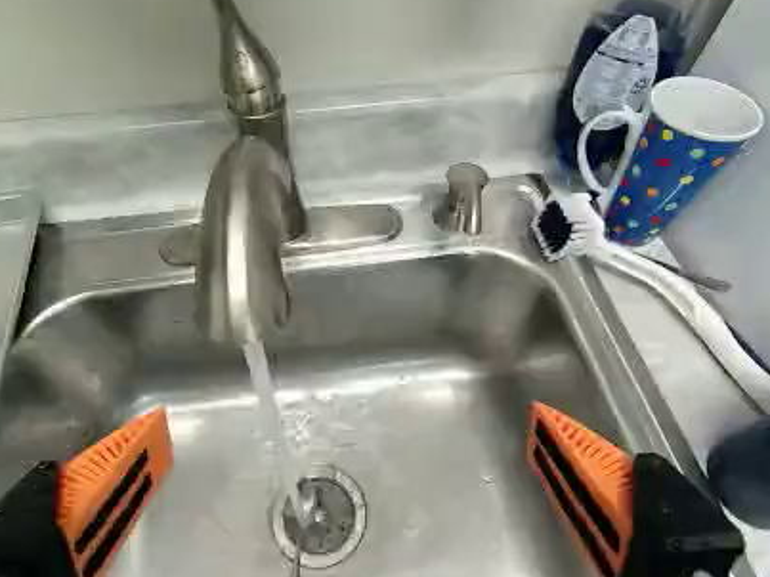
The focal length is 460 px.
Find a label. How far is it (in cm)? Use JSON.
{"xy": [618, 73], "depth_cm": 41.7}
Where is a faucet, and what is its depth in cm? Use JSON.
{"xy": [253, 201], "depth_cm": 25.1}
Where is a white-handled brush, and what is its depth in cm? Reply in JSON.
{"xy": [566, 226], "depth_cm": 44.3}
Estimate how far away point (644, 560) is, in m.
0.111
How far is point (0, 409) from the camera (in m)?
0.413
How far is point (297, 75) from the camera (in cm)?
46.4
